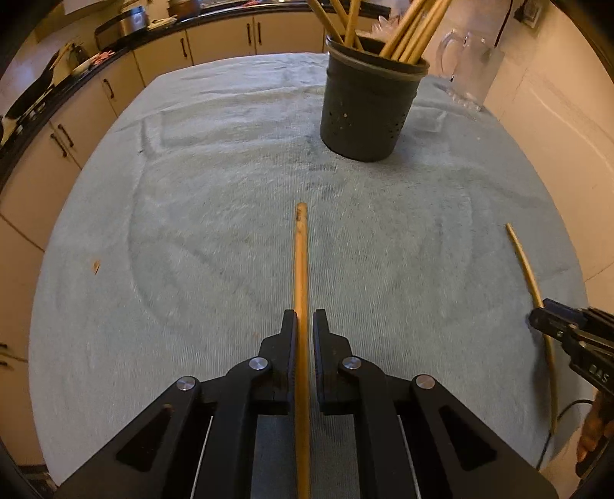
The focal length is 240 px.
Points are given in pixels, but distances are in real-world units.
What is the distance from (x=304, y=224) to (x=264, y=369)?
0.109 metres

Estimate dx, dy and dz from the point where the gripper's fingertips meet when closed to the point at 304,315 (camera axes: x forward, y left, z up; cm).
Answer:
(-0.1, 0.1, 0.1)

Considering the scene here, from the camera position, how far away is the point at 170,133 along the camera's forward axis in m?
0.211

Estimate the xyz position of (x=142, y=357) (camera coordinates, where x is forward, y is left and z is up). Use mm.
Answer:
(117, 107, -67)

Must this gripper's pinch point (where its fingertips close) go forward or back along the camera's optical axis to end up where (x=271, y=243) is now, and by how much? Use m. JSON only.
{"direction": "forward", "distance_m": 0.026}

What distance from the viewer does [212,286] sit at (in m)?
0.142

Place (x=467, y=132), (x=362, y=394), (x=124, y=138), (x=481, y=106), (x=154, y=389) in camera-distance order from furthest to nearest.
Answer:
(x=481, y=106) > (x=467, y=132) > (x=124, y=138) > (x=154, y=389) > (x=362, y=394)

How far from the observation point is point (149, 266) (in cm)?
14.5

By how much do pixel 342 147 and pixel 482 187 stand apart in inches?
6.45

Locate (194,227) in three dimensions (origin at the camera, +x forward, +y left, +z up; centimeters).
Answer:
(16.0, 8.2, 2.1)

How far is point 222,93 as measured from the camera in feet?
0.826

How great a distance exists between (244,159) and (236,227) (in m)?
0.071

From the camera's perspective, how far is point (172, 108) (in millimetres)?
240

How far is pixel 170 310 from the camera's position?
0.437ft

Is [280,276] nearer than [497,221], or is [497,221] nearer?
[280,276]

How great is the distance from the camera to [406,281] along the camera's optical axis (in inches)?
5.90

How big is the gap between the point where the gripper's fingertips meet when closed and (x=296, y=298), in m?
0.012

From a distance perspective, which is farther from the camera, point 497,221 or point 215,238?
point 497,221

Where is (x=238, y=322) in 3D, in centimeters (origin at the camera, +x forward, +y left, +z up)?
(13.4, 4.0, -4.0)

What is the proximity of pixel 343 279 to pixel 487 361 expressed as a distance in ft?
0.428

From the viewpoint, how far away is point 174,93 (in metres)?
0.263

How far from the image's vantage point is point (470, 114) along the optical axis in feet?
0.928

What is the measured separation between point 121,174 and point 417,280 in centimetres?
29.6

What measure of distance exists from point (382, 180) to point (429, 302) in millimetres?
108

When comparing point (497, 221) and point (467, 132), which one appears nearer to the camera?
point (497, 221)

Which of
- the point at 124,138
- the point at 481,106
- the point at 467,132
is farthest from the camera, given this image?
the point at 481,106

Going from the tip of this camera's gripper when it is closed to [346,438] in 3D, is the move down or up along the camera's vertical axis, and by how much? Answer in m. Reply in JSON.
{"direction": "down", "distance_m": 0.071}
